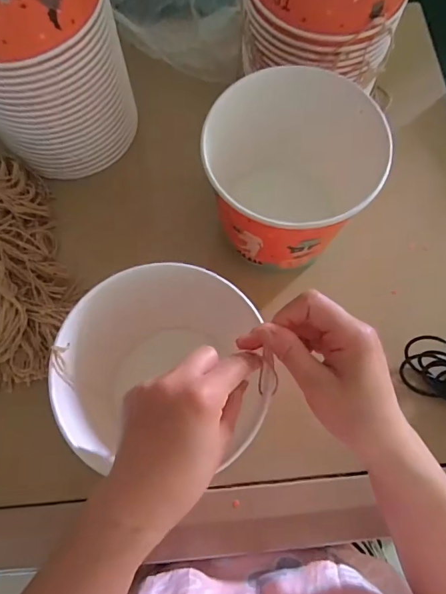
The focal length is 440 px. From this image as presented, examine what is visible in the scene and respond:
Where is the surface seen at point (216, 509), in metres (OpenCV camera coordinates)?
(-0.007, 0.229, 0.459)

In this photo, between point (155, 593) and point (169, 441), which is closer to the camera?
point (169, 441)

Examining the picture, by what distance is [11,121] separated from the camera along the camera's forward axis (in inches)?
17.27

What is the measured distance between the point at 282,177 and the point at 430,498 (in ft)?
1.013

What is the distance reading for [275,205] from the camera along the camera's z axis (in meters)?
0.458

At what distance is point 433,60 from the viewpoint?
59.4cm

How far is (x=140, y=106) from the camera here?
605 mm

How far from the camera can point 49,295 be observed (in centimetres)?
45.2

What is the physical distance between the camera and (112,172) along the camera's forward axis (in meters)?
0.628

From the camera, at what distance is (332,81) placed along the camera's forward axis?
395 millimetres

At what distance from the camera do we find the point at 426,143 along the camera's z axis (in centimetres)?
54.7

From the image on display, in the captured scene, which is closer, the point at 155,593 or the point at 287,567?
the point at 155,593

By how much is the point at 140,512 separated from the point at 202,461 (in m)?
0.046

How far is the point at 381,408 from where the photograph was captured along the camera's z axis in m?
0.275

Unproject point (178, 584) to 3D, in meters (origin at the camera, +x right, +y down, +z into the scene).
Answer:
(-0.039, 0.253, 0.372)

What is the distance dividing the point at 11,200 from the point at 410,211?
17.49 inches

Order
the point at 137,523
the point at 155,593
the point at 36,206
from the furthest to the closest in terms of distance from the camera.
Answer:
1. the point at 36,206
2. the point at 155,593
3. the point at 137,523

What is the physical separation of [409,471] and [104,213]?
1.729 ft

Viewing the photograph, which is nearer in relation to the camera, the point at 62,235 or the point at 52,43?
the point at 52,43

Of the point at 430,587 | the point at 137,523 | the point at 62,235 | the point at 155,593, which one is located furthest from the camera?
the point at 62,235

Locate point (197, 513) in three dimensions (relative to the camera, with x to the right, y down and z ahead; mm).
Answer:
(-28, 234, 460)

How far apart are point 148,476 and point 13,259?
1.006ft

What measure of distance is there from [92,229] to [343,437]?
491 mm
